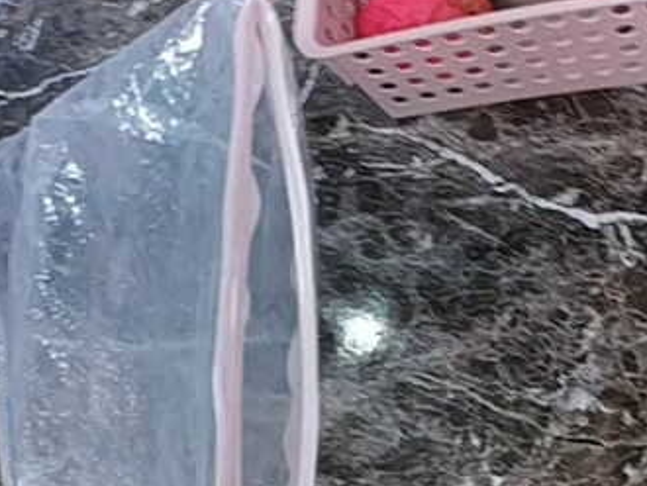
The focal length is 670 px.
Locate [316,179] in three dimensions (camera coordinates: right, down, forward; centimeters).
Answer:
(-0.4, -3.6, 38.1)

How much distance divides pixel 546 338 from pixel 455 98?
13.0cm

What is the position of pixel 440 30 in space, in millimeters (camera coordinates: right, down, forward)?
(50, -90, 273)

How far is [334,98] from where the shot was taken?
1.295 ft

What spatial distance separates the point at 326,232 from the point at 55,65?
1.137 feet

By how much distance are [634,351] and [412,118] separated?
0.17 m

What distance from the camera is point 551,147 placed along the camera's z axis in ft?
1.05

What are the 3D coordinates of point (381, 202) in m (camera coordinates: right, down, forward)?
(0.031, -0.021, 0.357)

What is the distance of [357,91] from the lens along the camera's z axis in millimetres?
388

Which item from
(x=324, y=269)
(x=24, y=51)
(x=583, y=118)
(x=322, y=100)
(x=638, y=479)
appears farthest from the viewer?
(x=24, y=51)

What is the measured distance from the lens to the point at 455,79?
318mm

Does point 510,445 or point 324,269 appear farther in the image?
point 324,269

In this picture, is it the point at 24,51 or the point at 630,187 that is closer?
the point at 630,187

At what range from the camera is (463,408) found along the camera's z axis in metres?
0.30

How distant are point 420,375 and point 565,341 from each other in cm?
7.2

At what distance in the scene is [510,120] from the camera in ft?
1.10

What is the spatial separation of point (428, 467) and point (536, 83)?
0.630ft

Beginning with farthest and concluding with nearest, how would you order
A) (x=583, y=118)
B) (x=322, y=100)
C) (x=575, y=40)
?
(x=322, y=100) → (x=583, y=118) → (x=575, y=40)

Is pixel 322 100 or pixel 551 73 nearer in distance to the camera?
pixel 551 73

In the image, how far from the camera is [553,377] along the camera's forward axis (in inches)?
11.27

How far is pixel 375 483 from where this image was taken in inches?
12.15

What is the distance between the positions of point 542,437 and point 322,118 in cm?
21.9

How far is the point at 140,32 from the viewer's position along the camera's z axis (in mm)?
511
